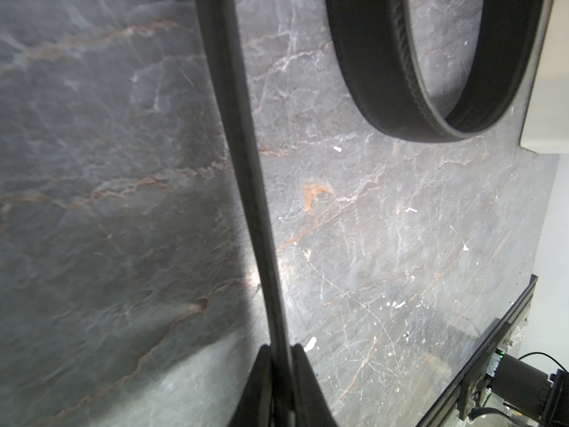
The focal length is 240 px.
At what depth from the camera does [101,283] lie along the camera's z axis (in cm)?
7.5

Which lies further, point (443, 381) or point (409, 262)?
point (443, 381)

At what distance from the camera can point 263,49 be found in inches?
3.64

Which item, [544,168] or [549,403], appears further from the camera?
[544,168]

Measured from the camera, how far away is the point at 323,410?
6.0 cm

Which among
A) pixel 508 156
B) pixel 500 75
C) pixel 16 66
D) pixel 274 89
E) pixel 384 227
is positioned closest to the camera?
pixel 16 66

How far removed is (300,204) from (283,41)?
0.065 metres

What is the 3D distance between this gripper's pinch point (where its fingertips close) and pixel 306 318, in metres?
0.041

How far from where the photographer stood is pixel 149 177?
0.078m

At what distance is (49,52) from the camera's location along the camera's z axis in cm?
6.0

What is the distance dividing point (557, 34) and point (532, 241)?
1.151 ft

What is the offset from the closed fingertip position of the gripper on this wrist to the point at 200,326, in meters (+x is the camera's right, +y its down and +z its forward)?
(-0.033, -0.008, 0.002)

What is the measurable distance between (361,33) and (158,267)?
0.120 m

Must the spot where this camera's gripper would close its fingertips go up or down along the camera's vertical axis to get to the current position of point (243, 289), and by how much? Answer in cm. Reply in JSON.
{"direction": "up", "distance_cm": 2.0}

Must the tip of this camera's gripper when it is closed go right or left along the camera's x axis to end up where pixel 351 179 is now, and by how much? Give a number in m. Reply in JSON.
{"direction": "right", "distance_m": 0.039}

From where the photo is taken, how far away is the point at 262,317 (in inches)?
4.54

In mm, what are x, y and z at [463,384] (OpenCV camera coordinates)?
(255, 228, 341)

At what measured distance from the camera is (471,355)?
35.9cm

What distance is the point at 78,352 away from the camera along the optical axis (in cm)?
7.4

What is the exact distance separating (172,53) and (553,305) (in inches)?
32.69

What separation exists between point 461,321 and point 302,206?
308 millimetres

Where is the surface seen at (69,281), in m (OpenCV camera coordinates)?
(-0.064, 0.019, 0.070)

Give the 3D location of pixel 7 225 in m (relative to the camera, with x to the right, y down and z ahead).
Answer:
(-0.072, 0.003, 0.061)

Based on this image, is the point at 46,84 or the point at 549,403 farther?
the point at 549,403

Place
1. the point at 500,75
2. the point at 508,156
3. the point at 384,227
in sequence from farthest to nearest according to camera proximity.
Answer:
the point at 508,156, the point at 500,75, the point at 384,227

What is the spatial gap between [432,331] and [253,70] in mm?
282

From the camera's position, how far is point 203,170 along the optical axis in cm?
8.7
